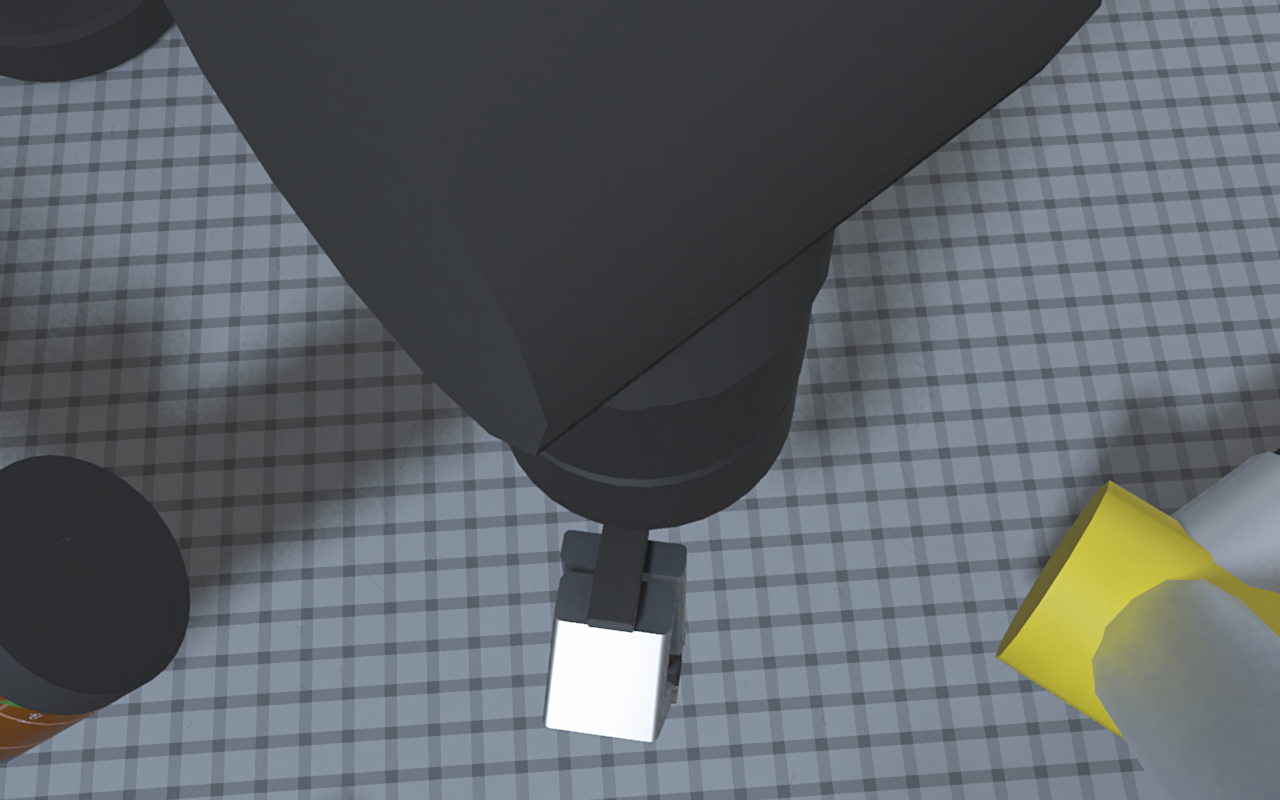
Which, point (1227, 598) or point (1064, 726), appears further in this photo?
point (1064, 726)

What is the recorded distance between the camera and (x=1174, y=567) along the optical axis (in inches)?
18.91

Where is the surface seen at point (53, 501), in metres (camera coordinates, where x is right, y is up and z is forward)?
(-0.156, -0.027, 0.389)

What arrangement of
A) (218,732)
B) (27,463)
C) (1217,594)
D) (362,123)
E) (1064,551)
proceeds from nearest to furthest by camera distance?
(362,123)
(27,463)
(1217,594)
(1064,551)
(218,732)

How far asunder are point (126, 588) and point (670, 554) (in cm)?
15.9

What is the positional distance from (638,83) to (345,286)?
50.5 cm

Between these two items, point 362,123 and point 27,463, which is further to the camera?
point 27,463

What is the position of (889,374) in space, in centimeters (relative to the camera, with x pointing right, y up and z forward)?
(11.0, 1.1, 64.3)

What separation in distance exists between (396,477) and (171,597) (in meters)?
0.219

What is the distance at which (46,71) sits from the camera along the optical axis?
27.08 inches

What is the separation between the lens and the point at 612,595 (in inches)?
12.77

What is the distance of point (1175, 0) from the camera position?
723 mm

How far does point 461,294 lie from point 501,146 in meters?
0.025

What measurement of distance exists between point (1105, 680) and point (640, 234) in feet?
1.122

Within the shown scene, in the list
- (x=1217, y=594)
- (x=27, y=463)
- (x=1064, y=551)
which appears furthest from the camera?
(x=1064, y=551)

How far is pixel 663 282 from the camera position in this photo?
18.7 cm

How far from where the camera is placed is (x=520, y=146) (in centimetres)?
16.6

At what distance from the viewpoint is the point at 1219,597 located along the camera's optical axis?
1.518 ft

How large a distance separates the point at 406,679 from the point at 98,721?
0.402 feet

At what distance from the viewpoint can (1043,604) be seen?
48.3 centimetres

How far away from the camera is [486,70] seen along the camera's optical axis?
16.4 centimetres

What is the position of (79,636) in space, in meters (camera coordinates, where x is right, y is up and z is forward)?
(-0.144, -0.061, 0.376)

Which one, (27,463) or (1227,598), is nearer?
(27,463)
